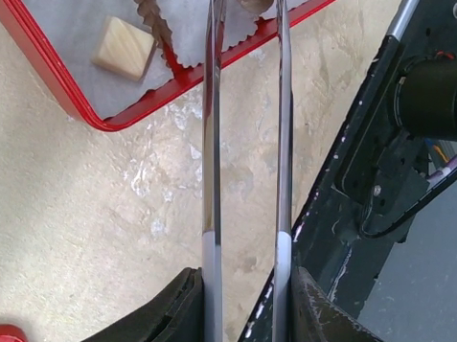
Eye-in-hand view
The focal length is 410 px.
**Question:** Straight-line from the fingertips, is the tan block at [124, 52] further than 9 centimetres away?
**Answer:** Yep

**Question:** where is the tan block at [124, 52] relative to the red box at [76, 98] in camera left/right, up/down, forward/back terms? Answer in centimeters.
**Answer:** Right: 1 centimetre / up: 3 centimetres / forward: 4 centimetres

